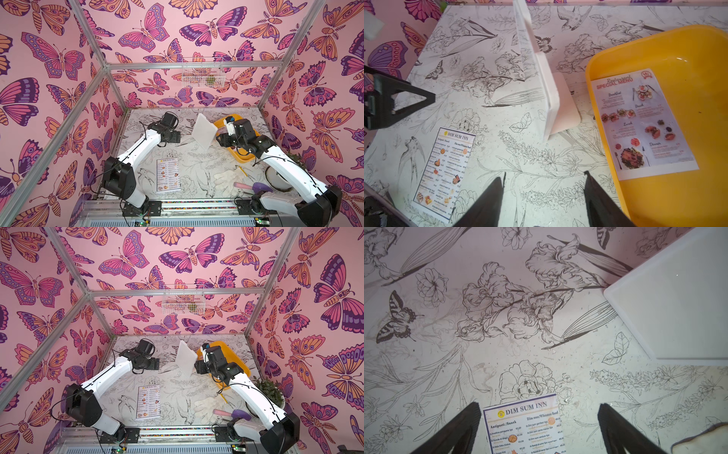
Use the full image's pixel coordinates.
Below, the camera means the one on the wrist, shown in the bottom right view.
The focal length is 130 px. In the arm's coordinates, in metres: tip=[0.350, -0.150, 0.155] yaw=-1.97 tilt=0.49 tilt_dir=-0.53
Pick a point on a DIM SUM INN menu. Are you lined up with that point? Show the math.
DIM SUM INN menu: at (525, 427)
Where the gripper would land: (534, 368)
Error right in the image ≈ -0.018 m
Error up in the image ≈ -0.106 m
Image right, in the arm's axes = (cos(yaw), sin(yaw)) = (cos(-1.97), sin(-1.97)) = (-0.389, -0.921)
Image up, in the arm's axes = (-sin(yaw), cos(yaw)) = (0.921, -0.389)
Move = error right × image right + error up × image up = -0.018 × (-0.389, -0.921) + (-0.106) × (0.921, -0.389) = (-0.091, 0.058) m
Goal = tip + move = (0.350, -0.150) + (-0.091, 0.058) = (0.259, -0.092) m
Length of the move = √((-0.091)² + 0.058²) = 0.108 m
Lined up (within 0.02 m)? 0.108 ≥ 0.02, so no
